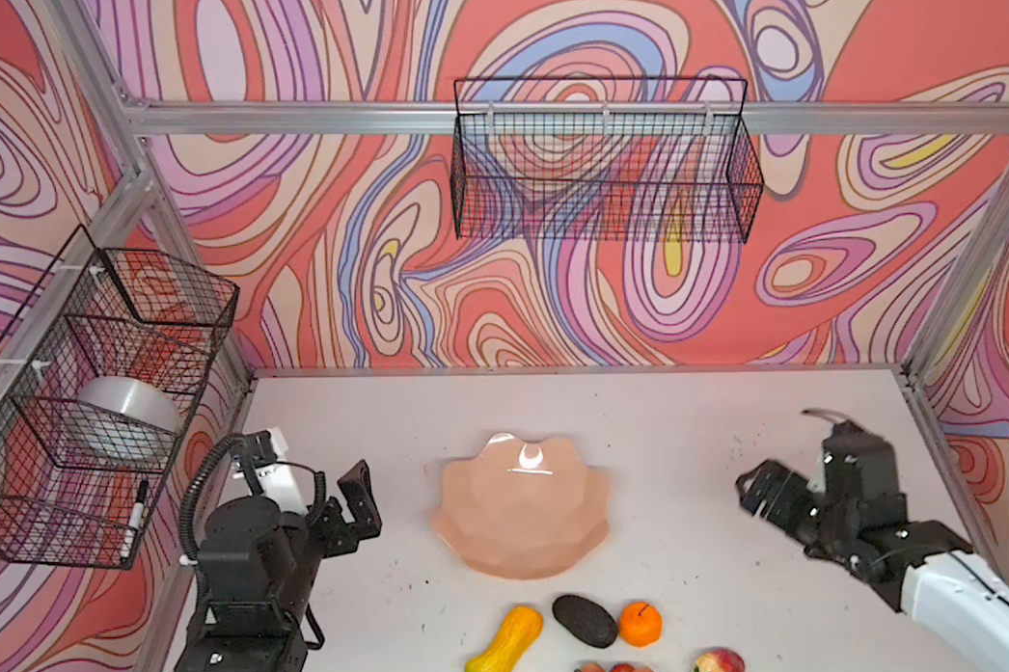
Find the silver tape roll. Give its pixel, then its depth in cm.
(135, 394), 76.2 cm
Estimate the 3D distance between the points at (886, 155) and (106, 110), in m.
1.036
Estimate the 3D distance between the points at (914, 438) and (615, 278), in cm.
55.6
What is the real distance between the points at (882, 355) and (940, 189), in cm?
33.7
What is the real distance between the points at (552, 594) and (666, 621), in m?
0.155
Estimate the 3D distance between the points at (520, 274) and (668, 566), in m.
0.513
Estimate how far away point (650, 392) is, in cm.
124.3
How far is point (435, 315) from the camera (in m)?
1.195
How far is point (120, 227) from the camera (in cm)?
87.2
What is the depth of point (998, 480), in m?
1.058
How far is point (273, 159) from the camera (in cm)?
98.5
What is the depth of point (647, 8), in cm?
85.4
